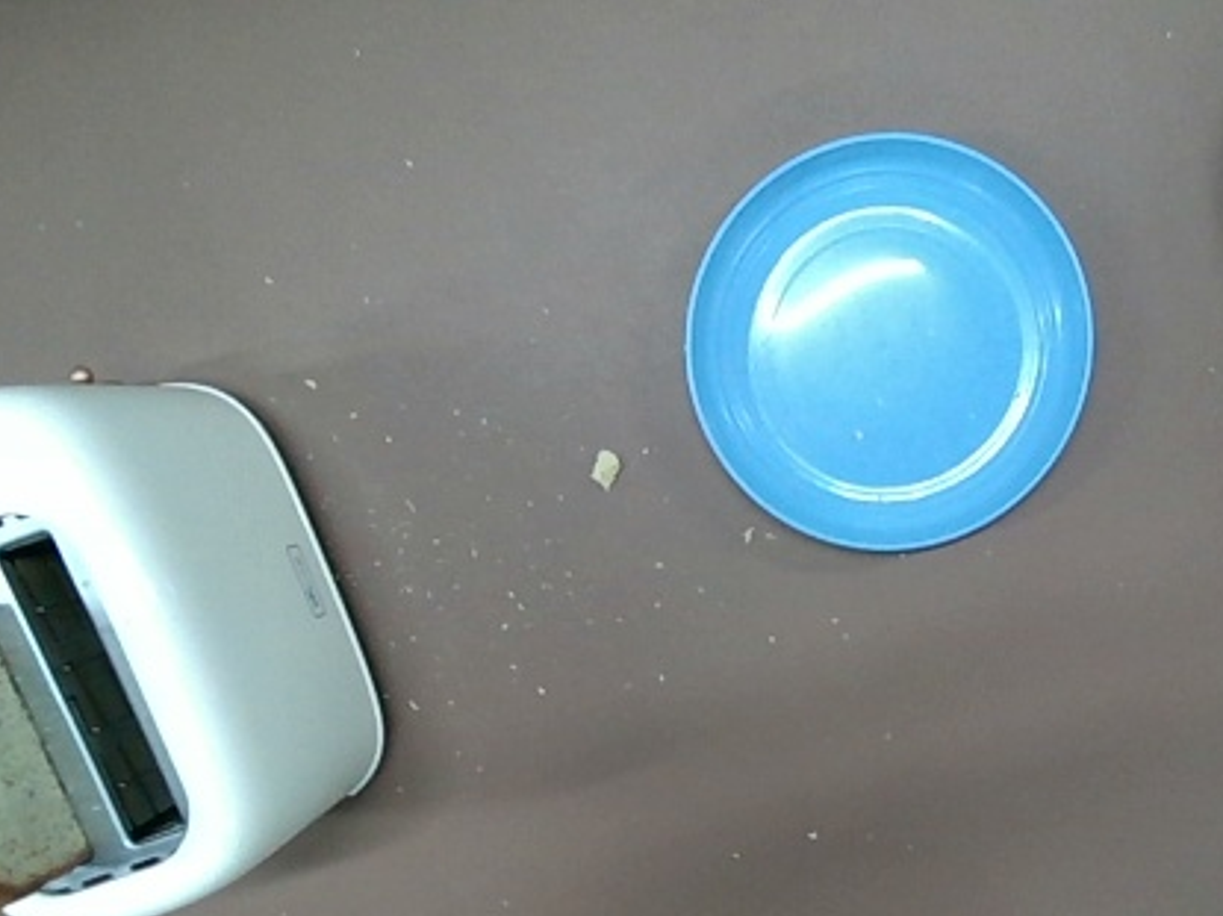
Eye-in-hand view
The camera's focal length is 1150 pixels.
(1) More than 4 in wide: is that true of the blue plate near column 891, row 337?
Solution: Yes.
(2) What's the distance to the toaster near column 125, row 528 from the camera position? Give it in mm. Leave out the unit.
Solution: 444
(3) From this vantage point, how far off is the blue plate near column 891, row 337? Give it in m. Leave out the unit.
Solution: 0.572
